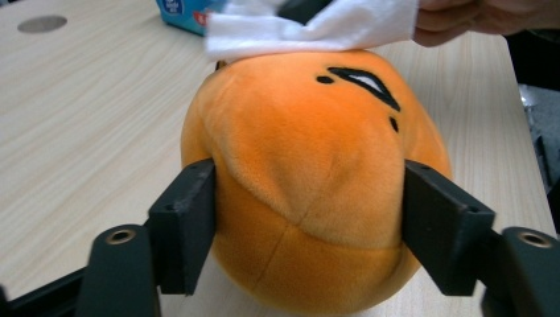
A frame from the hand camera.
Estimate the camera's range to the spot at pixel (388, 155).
The camera is 81 millimetres from the spot at pixel (388, 155).
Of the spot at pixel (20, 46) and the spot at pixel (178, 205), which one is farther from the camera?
The spot at pixel (20, 46) is farther.
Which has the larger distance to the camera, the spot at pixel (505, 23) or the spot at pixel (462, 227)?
I think the spot at pixel (505, 23).
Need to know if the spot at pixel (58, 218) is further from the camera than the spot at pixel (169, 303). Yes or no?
yes
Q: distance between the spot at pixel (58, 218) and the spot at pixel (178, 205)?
That's roughly 153 millimetres.
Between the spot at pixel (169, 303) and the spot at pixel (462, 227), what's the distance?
I'd say 136 millimetres.
